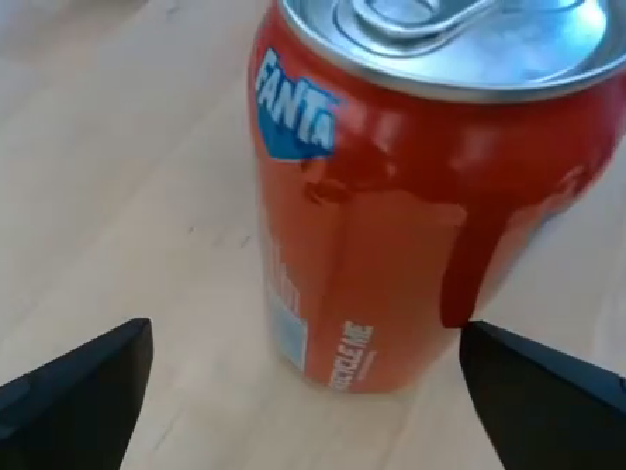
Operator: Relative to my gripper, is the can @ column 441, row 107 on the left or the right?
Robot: right
